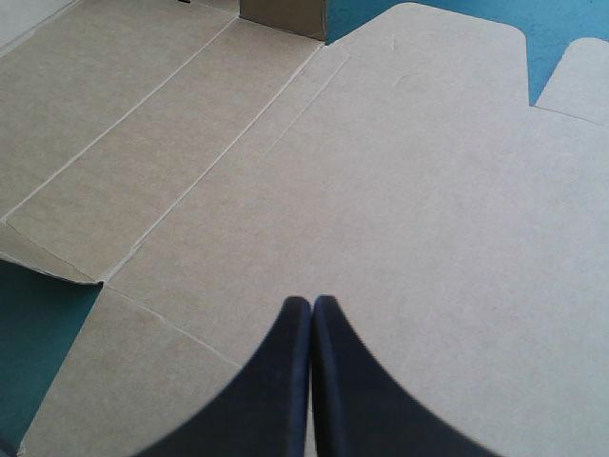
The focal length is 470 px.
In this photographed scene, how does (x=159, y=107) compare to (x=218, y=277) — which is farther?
(x=159, y=107)

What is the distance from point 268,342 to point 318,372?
1.1 cm

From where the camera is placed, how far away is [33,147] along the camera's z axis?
374 mm

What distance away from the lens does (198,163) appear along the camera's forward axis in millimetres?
355

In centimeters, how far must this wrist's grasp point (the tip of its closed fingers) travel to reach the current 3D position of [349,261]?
17.8

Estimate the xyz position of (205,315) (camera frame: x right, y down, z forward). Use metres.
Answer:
(-0.059, 0.065, 0.281)

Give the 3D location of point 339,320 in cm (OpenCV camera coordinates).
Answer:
(0.8, 2.5, 10.3)

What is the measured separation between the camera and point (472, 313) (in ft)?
0.900

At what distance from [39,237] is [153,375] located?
13.4 cm

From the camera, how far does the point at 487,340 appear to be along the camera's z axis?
0.867 ft

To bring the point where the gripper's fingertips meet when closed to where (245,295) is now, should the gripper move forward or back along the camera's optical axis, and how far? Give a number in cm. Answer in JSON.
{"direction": "forward", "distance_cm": 16.5}

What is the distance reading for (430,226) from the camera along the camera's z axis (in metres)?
0.311

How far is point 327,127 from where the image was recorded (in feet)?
1.217

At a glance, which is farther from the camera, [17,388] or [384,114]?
[384,114]

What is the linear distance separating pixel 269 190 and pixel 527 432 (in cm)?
20.9

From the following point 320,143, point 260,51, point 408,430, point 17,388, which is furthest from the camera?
point 260,51

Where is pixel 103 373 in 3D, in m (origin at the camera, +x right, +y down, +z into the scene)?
(-0.112, 0.093, 0.264)

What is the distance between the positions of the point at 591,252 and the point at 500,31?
0.231 meters

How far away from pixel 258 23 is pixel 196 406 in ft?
1.165

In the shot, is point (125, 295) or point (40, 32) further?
point (40, 32)

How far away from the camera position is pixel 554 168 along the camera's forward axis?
335mm

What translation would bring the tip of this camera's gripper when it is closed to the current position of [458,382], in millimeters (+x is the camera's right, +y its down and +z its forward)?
(81, 61, 130)

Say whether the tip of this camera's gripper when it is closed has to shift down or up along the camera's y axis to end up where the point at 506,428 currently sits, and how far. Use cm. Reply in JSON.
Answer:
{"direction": "down", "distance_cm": 7.9}

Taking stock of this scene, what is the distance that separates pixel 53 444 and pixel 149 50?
33.5 centimetres

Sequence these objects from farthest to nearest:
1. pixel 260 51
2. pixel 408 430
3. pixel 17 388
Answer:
pixel 260 51 → pixel 17 388 → pixel 408 430

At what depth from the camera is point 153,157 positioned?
0.361m

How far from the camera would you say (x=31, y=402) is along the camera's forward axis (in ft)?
0.841
